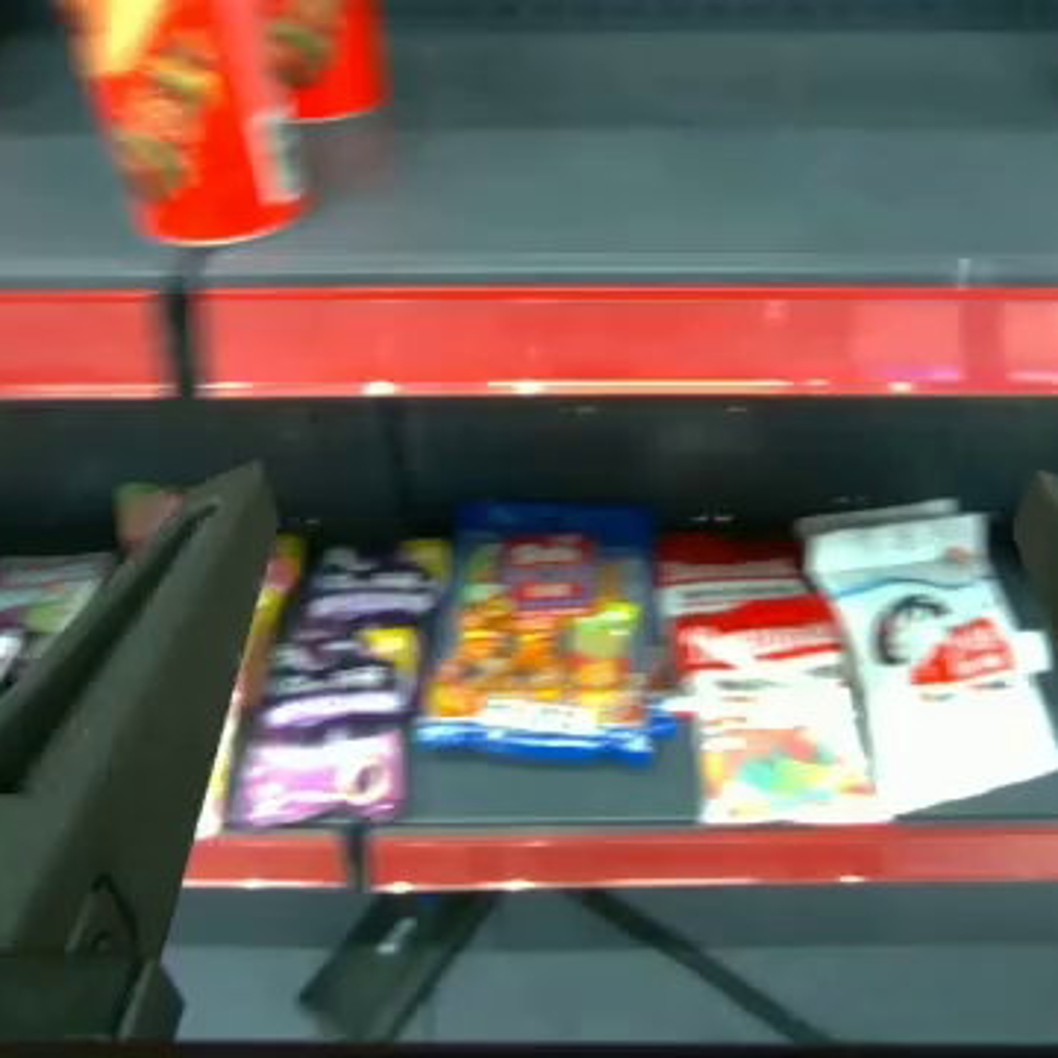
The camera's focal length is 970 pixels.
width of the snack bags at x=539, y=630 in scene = 16.0 cm
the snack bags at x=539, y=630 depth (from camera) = 72.7 cm
